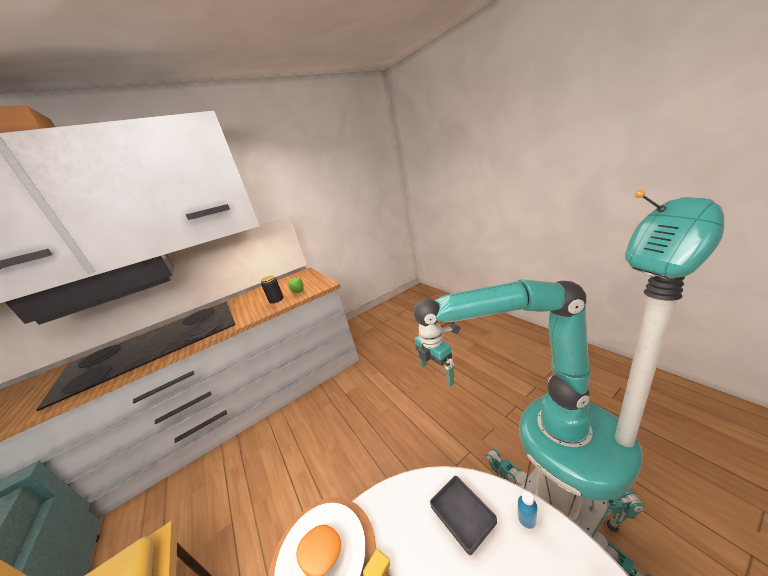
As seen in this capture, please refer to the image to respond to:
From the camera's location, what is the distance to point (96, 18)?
1.313 metres

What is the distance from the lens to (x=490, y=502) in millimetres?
978

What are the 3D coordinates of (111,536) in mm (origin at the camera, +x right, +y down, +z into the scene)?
(-1795, 1637, 1838)

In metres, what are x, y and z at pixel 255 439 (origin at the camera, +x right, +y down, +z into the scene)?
(-1.059, 1.249, 2.299)

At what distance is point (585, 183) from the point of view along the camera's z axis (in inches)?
80.31

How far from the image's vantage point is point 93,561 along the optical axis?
67.93 inches

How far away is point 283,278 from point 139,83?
185.5 cm

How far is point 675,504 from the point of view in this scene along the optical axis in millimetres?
1420

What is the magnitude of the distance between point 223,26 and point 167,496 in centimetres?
310.1

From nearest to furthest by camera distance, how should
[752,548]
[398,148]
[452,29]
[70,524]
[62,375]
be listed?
[752,548], [70,524], [62,375], [452,29], [398,148]

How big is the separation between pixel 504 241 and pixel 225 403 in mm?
2906

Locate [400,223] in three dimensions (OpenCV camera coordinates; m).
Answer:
(0.226, -0.885, 3.825)

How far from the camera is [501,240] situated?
9.235 feet

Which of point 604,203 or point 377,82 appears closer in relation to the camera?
point 604,203

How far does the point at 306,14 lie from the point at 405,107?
65.83 inches

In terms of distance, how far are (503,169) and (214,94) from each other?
259.1cm

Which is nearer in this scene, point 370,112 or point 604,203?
point 604,203

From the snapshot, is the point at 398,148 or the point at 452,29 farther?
the point at 398,148

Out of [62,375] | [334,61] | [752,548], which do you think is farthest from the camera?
[334,61]

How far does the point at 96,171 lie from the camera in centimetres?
167.2

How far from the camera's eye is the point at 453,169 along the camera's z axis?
115.95 inches

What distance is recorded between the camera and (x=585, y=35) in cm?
173.0

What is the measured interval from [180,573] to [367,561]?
1.500m
